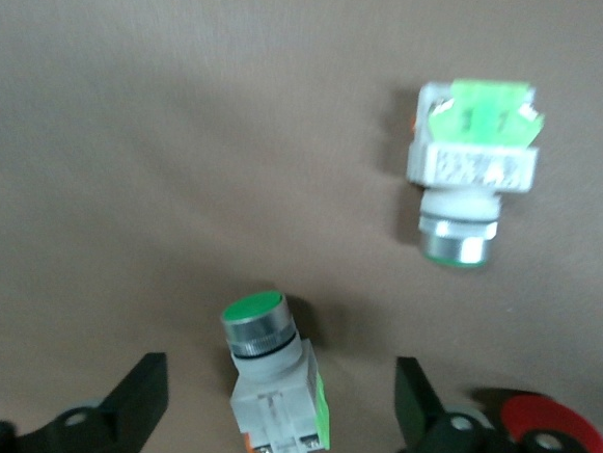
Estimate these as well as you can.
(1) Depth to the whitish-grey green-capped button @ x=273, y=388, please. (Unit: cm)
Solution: 14.7 centimeters.
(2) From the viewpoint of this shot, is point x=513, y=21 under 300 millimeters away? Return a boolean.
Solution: True
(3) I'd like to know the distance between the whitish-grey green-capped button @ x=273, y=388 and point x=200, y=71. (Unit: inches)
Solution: 4.9 inches.
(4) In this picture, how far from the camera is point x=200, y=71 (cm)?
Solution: 16.0 centimeters.
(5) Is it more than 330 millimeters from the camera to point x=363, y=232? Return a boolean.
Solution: False
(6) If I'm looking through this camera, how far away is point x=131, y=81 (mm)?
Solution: 162 millimeters.
